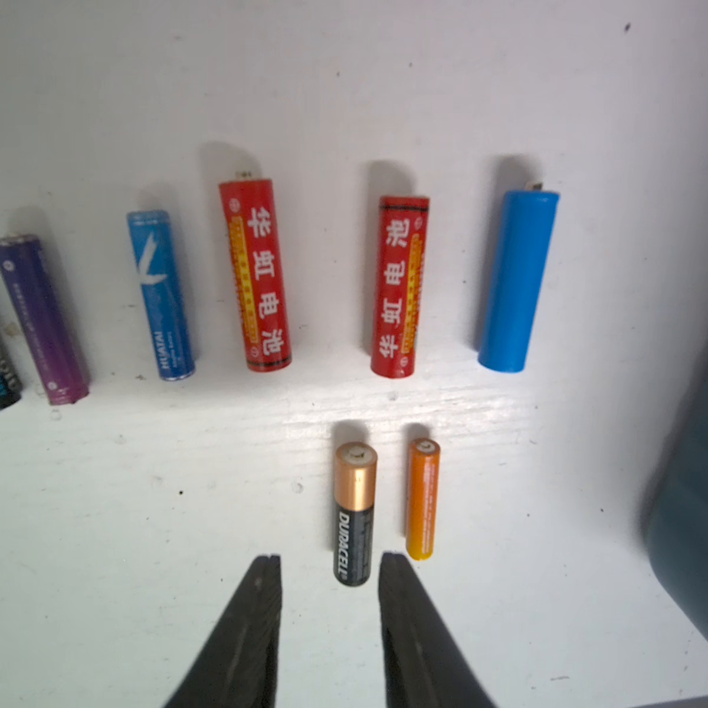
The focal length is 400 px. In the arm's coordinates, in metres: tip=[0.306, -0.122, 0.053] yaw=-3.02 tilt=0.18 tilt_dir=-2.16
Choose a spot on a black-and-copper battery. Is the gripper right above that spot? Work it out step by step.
Black-and-copper battery: pixel (353, 515)
Spot straight below the gripper: (320, 460)
Offset right in the image ≈ 0.010 m
Offset up in the image ≈ -0.012 m
Image right, in the arm's axes = (cos(yaw), sin(yaw)) = (cos(-3.02), sin(-3.02)) = (-0.993, -0.121)
Image up, in the arm's axes = (-sin(yaw), cos(yaw)) = (0.121, -0.993)
Move = offset right × image right + offset up × image up = 0.010 × (-0.993, -0.121) + (-0.012) × (0.121, -0.993) = (-0.011, 0.011) m
Target = tip + move = (0.306, -0.122) + (-0.011, 0.011) = (0.295, -0.111) m
Length of the move = √((-0.011)² + 0.011²) = 0.016 m
Lined up (within 0.02 m)? 0.016 < 0.02, so yes
